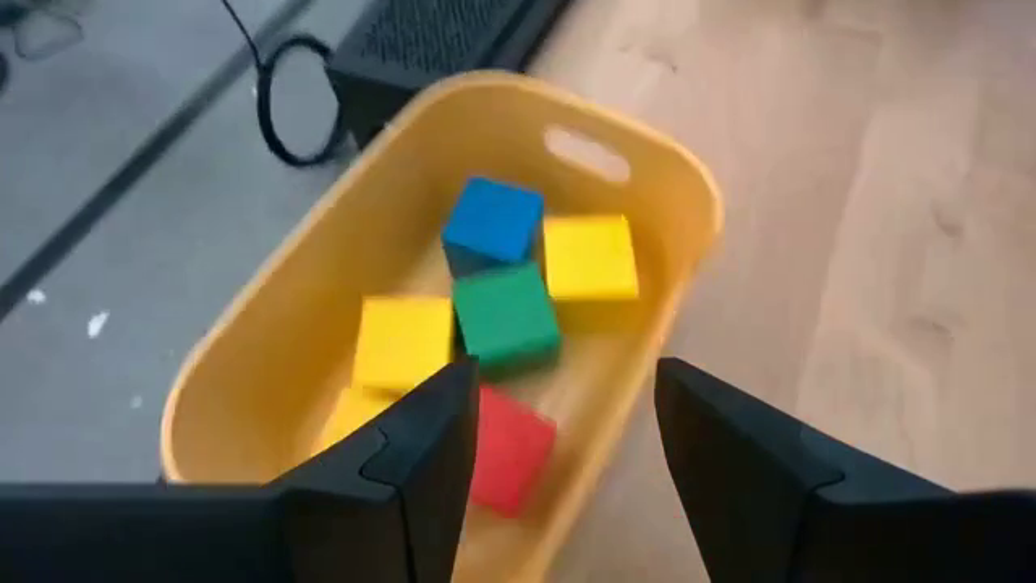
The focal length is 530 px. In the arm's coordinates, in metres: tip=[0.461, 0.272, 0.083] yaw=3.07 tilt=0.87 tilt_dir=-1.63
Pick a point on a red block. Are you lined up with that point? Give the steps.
Red block: pixel (510, 454)
Going straight down, the gripper lands at: (561, 441)
Offset right in the image ≈ -0.014 m
Offset up in the image ≈ -0.003 m
Image right, in the arm's axes = (cos(yaw), sin(yaw)) = (cos(3.07), sin(3.07)) = (-0.997, 0.072)
Image up, in the arm's axes = (-sin(yaw), cos(yaw)) = (-0.072, -0.997)
Move = offset right × image right + offset up × image up = -0.014 × (-0.997, 0.072) + (-0.003) × (-0.072, -0.997) = (0.014, 0.002) m
New position = tip + move = (0.461, 0.272) + (0.014, 0.002) = (0.475, 0.274) m
Length of the move = √(0.014² + 0.002²) = 0.014 m
Lined up (within 0.02 m)? 0.014 < 0.02, so yes
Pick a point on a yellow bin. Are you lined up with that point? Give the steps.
Yellow bin: pixel (284, 308)
Going straight down, the gripper lands at: (561, 441)
Offset right in the image ≈ -0.078 m
Offset up in the image ≈ 0.033 m
Image right, in the arm's axes = (cos(yaw), sin(yaw)) = (cos(3.07), sin(3.07)) = (-0.997, 0.072)
Image up, in the arm's axes = (-sin(yaw), cos(yaw)) = (-0.072, -0.997)
Move = offset right × image right + offset up × image up = -0.078 × (-0.997, 0.072) + 0.033 × (-0.072, -0.997) = (0.075, -0.039) m
New position = tip + move = (0.461, 0.272) + (0.075, -0.039) = (0.536, 0.233) m
Length of the move = √(0.075² + (-0.039)²) = 0.085 m
Lined up (within 0.02 m)? 0.085 ≥ 0.02, so no
